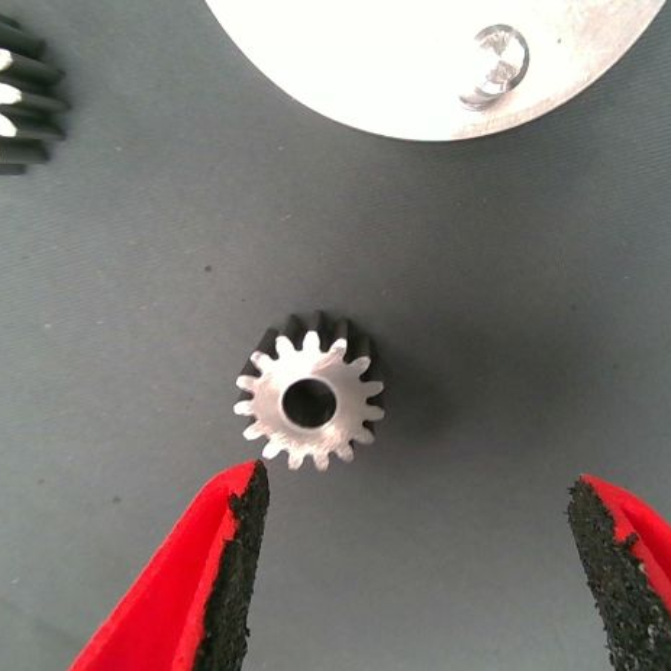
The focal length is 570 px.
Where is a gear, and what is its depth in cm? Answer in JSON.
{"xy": [310, 390], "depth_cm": 16.6}
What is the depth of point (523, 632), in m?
0.217
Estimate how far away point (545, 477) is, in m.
0.195
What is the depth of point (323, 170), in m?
0.158
